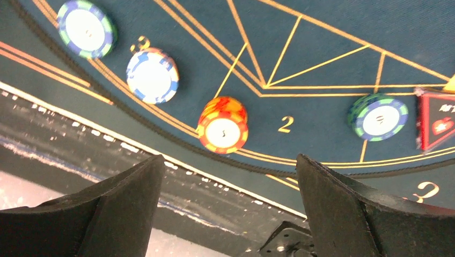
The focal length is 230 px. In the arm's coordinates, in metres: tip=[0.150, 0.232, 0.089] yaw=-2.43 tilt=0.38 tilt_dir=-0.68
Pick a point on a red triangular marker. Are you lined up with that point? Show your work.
Red triangular marker: pixel (437, 101)
Spot straight below the gripper: (233, 138)
Gap right in the image ≈ 0.166 m
Gap up in the image ≈ 0.029 m
Image right, in the arm's axes = (cos(yaw), sin(yaw)) = (cos(-2.43), sin(-2.43)) = (-0.757, -0.653)
Image up, in the arm's axes = (-sin(yaw), cos(yaw)) = (0.653, -0.757)
Move = gap right · image right + gap up · image up = 0.166 · (-0.757, -0.653) + 0.029 · (0.653, -0.757) = (-0.107, -0.130) m
Target = tip + move = (0.150, 0.232) + (-0.107, -0.130) = (0.043, 0.102) m
Length of the move = √((-0.107)² + (-0.130)²) = 0.168 m
Lined up (within 0.02 m)? 0.168 ≥ 0.02, so no
